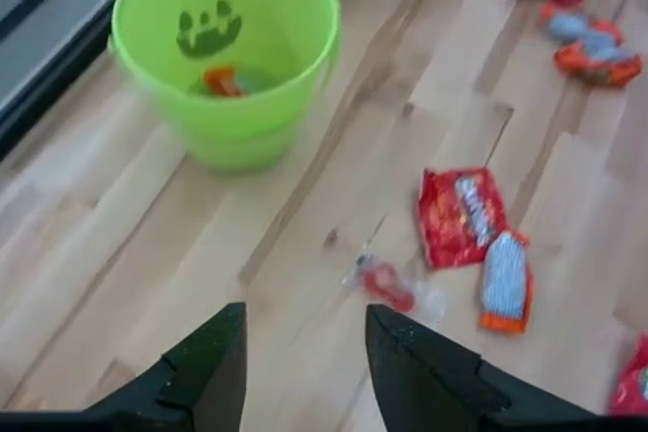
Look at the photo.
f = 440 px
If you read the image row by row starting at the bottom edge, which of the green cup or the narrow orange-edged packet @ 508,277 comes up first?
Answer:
the narrow orange-edged packet
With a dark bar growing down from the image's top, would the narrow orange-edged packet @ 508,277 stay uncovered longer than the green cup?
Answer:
yes
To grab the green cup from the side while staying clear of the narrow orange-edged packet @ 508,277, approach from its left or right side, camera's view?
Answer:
left
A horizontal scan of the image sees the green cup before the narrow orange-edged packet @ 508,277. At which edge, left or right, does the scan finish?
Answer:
right
